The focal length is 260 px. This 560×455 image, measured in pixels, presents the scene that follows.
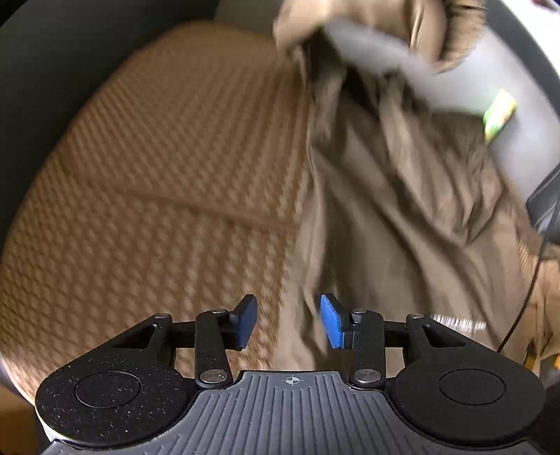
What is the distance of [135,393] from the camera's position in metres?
0.045

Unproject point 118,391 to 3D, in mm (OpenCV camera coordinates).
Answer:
(-39, 37, 44)

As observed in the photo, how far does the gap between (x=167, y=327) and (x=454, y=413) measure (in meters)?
0.093

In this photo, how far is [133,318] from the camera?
0.193m

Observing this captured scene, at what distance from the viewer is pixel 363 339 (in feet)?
0.252

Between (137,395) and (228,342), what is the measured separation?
0.051 m

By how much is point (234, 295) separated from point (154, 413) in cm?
19.7

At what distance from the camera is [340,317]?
0.101m

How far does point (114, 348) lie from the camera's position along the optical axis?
2.41 inches

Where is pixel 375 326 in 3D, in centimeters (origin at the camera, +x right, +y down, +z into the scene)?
(3.3, 3.2, 8.6)

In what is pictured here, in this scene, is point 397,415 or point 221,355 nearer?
point 397,415

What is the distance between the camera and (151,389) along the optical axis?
0.047 metres

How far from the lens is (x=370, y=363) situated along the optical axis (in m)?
0.062

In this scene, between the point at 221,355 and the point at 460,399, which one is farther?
the point at 221,355

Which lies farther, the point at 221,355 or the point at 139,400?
the point at 221,355

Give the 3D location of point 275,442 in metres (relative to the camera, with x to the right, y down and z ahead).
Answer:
(-0.002, 0.039, 0.038)

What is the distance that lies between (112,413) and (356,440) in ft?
0.168

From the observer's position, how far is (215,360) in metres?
0.065

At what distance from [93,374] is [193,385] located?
0.094 feet

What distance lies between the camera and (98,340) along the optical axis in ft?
0.567
